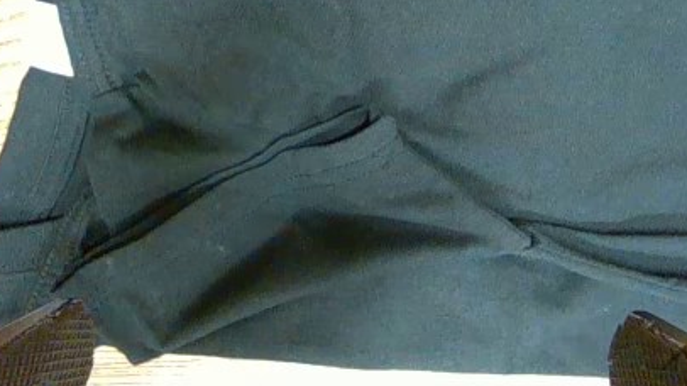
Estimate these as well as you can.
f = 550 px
[request] Looking at the image, does the black T-shirt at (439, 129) sit to the right of the end effector?
[reply] yes
[request] Along the approach direction, how far is the black T-shirt past the fingertips in millimeters?
[reply] 151
